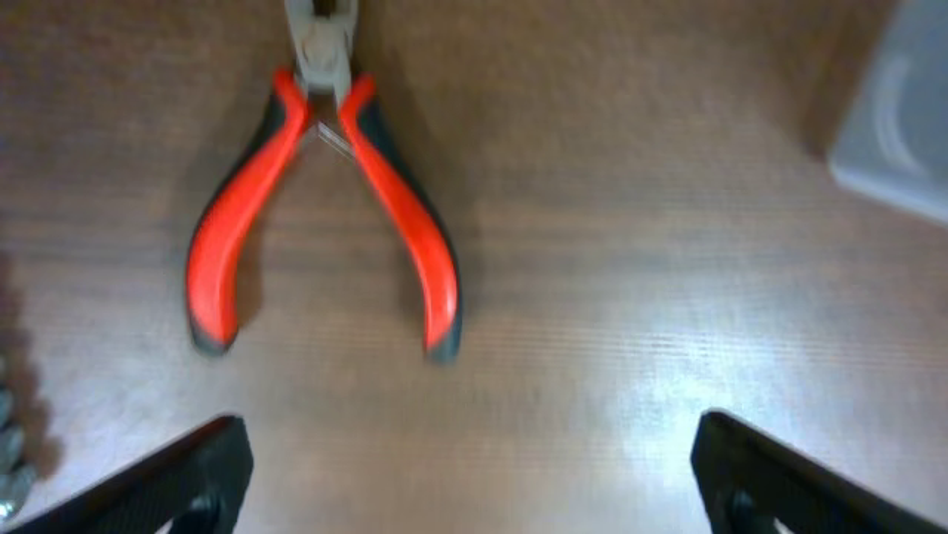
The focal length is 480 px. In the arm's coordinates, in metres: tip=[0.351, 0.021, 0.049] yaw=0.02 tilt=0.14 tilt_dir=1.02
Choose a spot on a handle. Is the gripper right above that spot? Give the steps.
Handle: pixel (406, 202)
Where the gripper would land: (460, 329)
Offset right in the picture ≈ -0.013 m
Offset up in the picture ≈ 0.037 m
Picture right, in the arm's axes = (cos(yaw), sin(yaw)) = (cos(0.02), sin(0.02)) = (1.000, 0.020)
Picture up, in the arm's axes = (-sin(yaw), cos(yaw)) = (-0.020, 1.000)
Move = offset right × picture right + offset up × picture up = -0.013 × (1.000, 0.020) + 0.037 × (-0.020, 1.000) = (-0.014, 0.037) m
Target = tip + move = (0.351, 0.021) + (-0.014, 0.037) = (0.337, 0.058) m
Length of the move = √((-0.014)² + 0.037²) = 0.040 m
Lined up (within 0.02 m)? 0.040 ≥ 0.02, so no
